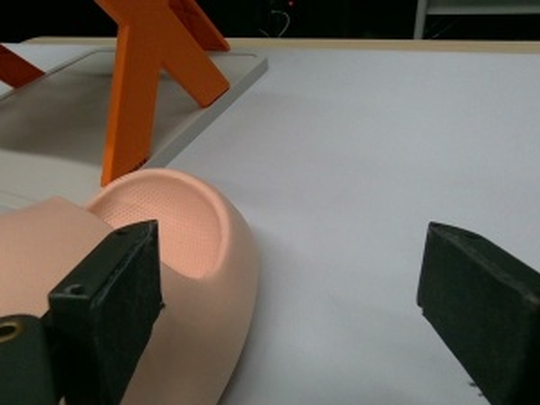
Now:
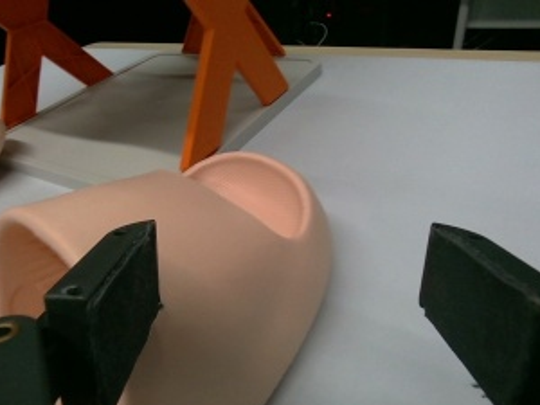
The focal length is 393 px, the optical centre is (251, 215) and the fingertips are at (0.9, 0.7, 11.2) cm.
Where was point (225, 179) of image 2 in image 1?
[143, 199]
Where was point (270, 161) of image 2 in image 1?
[190, 179]
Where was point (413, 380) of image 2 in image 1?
out of view
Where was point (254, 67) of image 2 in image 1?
[185, 66]
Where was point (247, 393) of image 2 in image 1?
out of view
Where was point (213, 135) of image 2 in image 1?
[139, 145]
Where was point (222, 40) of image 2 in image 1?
[141, 37]
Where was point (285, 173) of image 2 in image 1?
[204, 193]
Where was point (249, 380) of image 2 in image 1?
out of view
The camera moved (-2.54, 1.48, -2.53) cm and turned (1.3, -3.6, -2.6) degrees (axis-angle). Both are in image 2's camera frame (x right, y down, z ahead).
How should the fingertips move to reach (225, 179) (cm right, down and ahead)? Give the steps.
In image 1: (143, 199)
Lens distortion: small
Without the rotation = (143, 199) rotated by (-1.3, 3.6, 2.6) degrees = (170, 204)
Parallax in x = 170 − 225 = -55 px
Pixels from centre = 170 − 251 = -81 px
Depth = (focal length × move right − pixels from centre × move ahead) / parallax = (393 × (-2.54) − (-81) × (-2.53)) / (-55) = (-998.22 − 204.93) / (-55) = -1203.15 / (-55) = 21.9 cm
Right of the camera = (x − centre x) × depth / focal length = (225 − 251) × 21.9 / 393 = -1.4 cm
Down from the camera = (y − centre y) × depth / focal length = (179 − 215) × 21.9 / 393 = -2.0 cm
From the fingertips = (right, down, depth) − fingertips = (-1.4, -2.0, 21.9) − (0.9, 0.7, 11.2) = (-2.3, -2.7, 10.7) cm
Would the fingertips close on that exact spot? no
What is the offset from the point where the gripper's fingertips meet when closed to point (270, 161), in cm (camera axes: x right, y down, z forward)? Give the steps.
In image 1: (190, 179)
Lens distortion: small
Without the rotation = (190, 179) rotated by (-1.3, 3.6, 2.6) degrees = (217, 186)
Parallax in x = 217 − 270 = -53 px
Pixels from centre = 217 − 251 = -34 px
Depth = (focal length × move right − pixels from centre × move ahead) / parallax = (393 × (-2.54) − (-34) × (-2.53)) / (-53) = (-998.22 − 86.02) / (-53) = -1084.24 / (-53) = 20.5 cm
Right of the camera = (x − centre x) × depth / focal length = (270 − 251) × 20.5 / 393 = 1.0 cm
Down from the camera = (y − centre y) × depth / focal length = (161 − 215) × 20.5 / 393 = -2.8 cm
From the fingertips = (right, down, depth) − fingertips = (1.0, -2.8, 20.5) − (0.9, 0.7, 11.2) = (0.1, -3.5, 9.3) cm
Would the fingertips close on that exact spot? no
